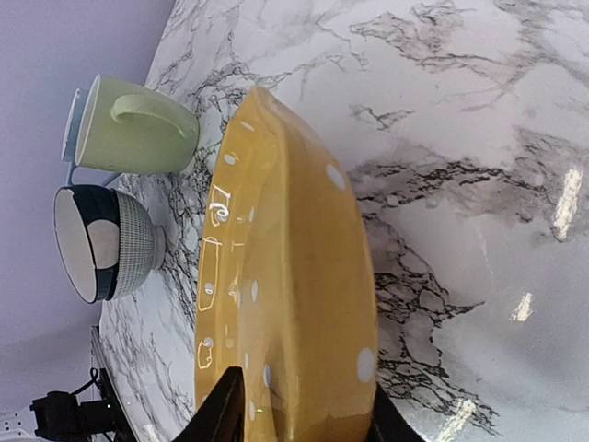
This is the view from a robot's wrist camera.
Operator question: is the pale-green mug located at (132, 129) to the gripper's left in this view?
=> yes
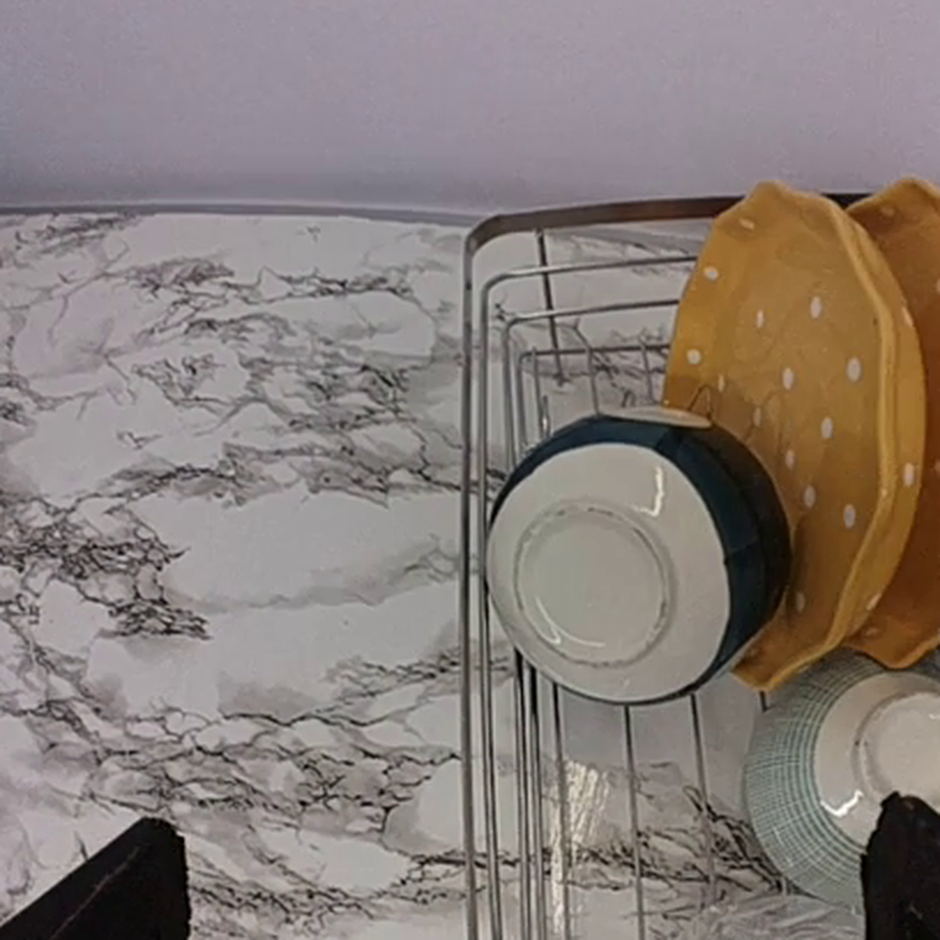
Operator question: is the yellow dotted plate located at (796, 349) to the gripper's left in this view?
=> no
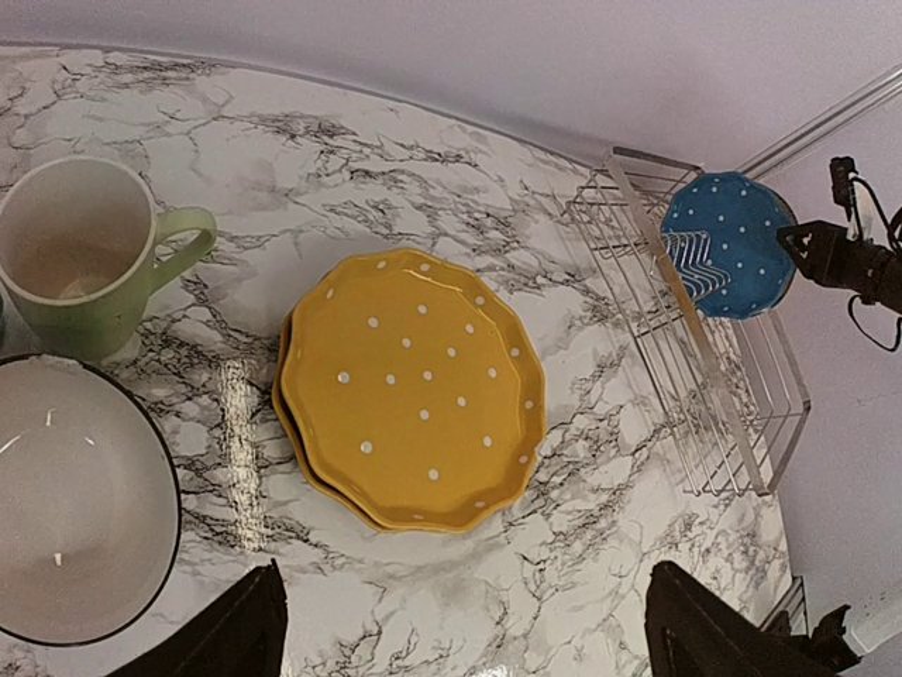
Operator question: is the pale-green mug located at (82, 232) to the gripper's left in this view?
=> yes
